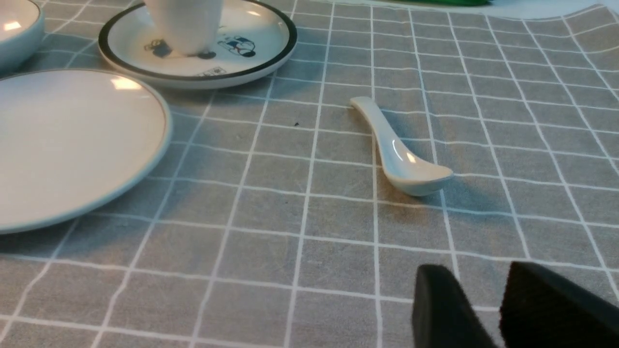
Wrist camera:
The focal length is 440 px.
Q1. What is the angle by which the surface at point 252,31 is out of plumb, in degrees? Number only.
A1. 78

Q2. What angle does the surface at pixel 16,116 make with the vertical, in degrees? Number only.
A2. 84

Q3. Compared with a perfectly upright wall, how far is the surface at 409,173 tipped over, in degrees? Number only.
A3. 71

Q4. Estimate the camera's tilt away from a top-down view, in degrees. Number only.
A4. 47

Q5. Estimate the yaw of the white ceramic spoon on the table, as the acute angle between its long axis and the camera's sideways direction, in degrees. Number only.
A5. 69

